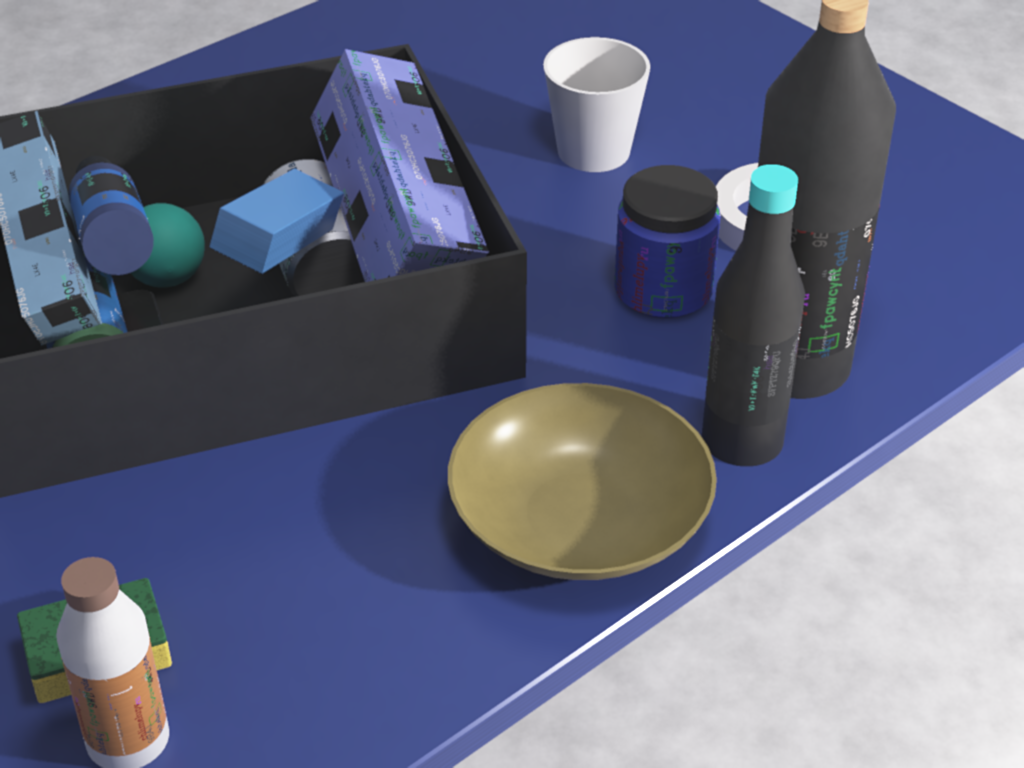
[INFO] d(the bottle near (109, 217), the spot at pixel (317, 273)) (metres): 0.2
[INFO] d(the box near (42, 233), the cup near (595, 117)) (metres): 0.5
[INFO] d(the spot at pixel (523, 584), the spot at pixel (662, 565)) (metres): 0.1
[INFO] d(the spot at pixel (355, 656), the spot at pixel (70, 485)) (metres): 0.3
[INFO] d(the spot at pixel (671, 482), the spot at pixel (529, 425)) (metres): 0.1
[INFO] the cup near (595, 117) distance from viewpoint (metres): 1.5
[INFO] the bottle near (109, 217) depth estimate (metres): 1.2
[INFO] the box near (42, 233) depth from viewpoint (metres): 1.3
